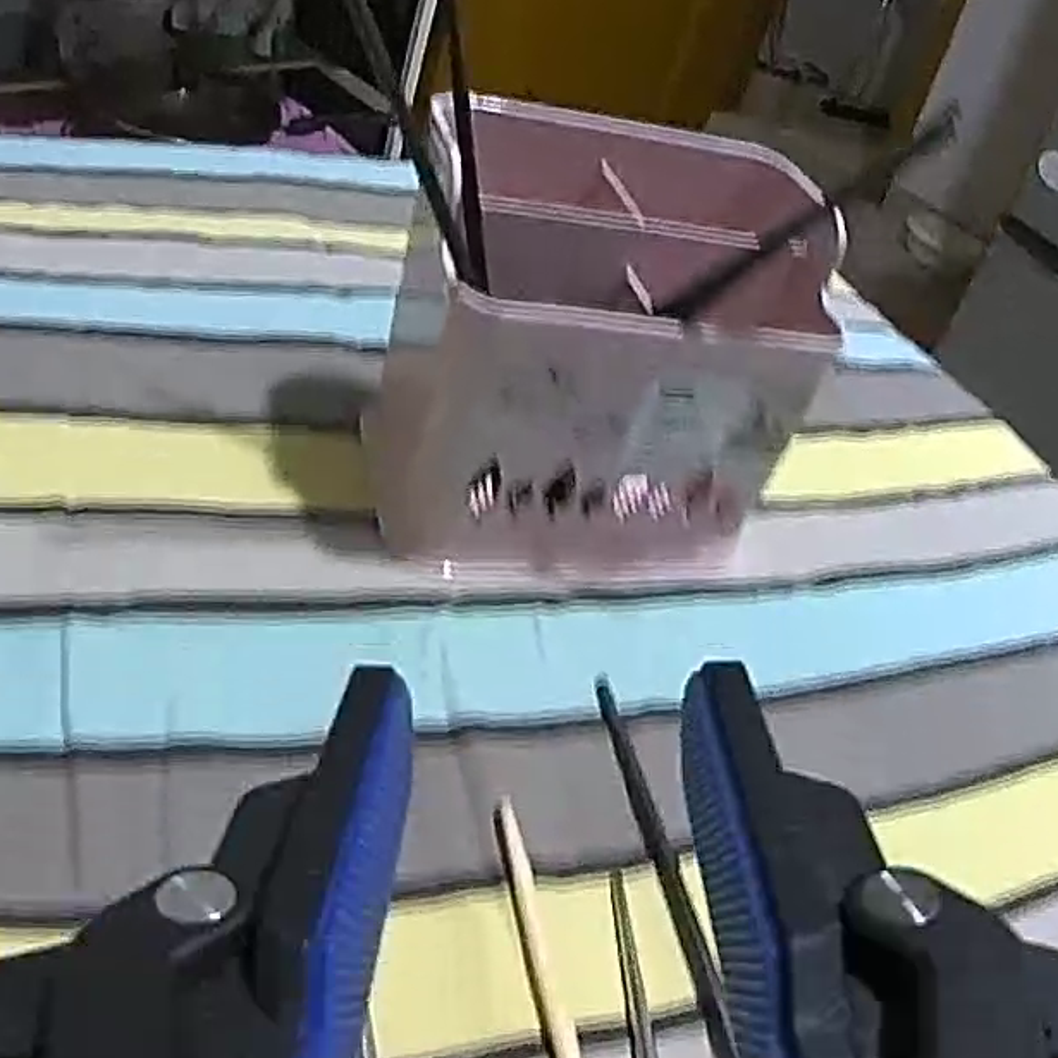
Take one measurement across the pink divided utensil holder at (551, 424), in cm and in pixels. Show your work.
Physical span ≈ 17.0 cm
Opposite edges: (571, 568), (650, 127)
Span in pixels = √((650 − 571)² + (568 − 127)²) = 448 px
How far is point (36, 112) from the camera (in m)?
1.44
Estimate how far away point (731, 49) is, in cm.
223.0
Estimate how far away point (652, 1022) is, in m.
0.25
